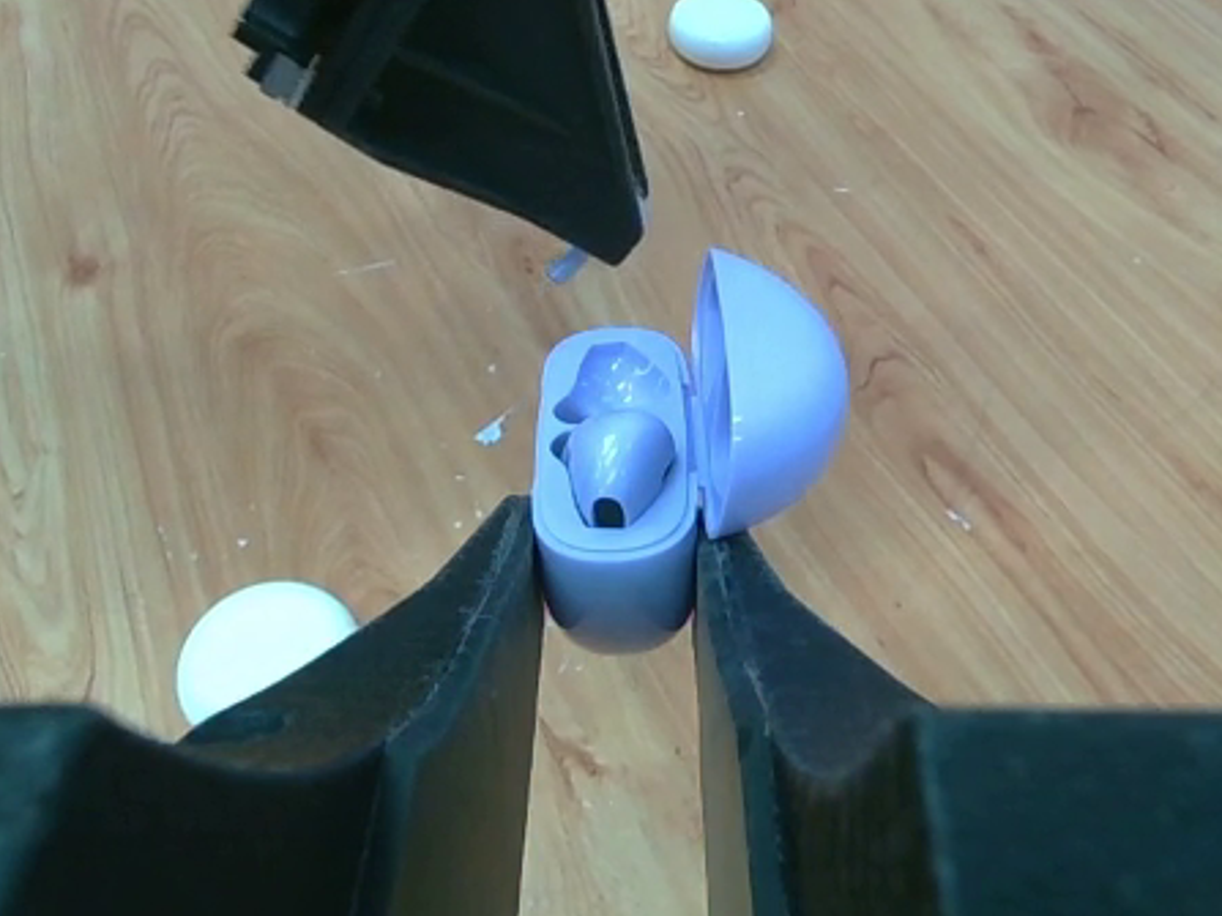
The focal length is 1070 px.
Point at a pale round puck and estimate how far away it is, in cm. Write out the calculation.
Pixel: (720, 28)
Opposite edges: (668, 28), (772, 28)
Apparent span = 772 − 668 = 104 px
Physical span ≈ 4.9 cm
Distance from the camera = focal length × physical span / apparent span = 1070 × 4.9 / 104 = 50.4 cm
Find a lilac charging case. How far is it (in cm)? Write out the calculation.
Pixel: (758, 408)
Opposite edges: (542, 572), (798, 291)
Apparent span = √((798 − 542)² + (572 − 291)²) = 380 px
Physical span ≈ 4.7 cm
Distance from the camera = focal length × physical span / apparent span = 1070 × 4.7 / 380 = 13.2 cm
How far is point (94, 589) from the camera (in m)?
0.317
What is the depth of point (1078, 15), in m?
0.560
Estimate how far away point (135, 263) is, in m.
0.401
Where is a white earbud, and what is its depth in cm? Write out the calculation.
Pixel: (616, 452)
Opposite edges: (573, 483), (677, 449)
Apparent span = √((677 − 573)² + (483 − 449)²) = 109 px
Physical span ≈ 1.4 cm
Distance from the camera = focal length × physical span / apparent span = 1070 × 1.4 / 109 = 13.7 cm
